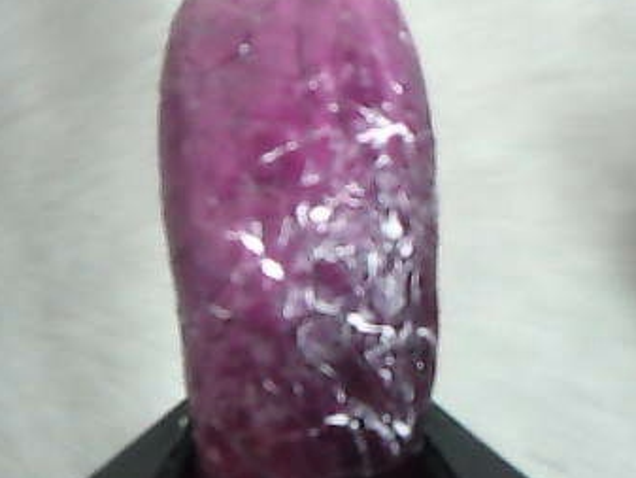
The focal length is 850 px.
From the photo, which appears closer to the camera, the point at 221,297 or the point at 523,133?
the point at 221,297

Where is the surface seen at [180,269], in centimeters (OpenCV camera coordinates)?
(-1.6, 0.3, 9.7)

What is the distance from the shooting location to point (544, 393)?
0.944 ft

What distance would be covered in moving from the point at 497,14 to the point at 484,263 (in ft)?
0.29

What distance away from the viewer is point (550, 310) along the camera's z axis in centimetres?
29.3

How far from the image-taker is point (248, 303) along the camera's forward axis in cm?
9.3

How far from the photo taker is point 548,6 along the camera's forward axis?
1.016 ft

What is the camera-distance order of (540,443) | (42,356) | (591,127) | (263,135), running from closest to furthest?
(263,135)
(42,356)
(540,443)
(591,127)

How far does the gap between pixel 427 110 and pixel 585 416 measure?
217mm

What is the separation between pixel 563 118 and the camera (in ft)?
1.00

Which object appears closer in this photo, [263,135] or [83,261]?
[263,135]

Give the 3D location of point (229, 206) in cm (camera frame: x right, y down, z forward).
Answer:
(-1.0, -0.3, 9.2)

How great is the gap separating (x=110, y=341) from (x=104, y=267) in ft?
0.07

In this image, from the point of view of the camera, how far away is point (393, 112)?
0.10m

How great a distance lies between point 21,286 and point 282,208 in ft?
0.60

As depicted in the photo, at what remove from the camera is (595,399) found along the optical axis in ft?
0.96

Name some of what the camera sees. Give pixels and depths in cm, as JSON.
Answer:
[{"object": "dark purple eggplant", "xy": [293, 248], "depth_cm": 9.2}]

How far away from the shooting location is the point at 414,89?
9.9cm
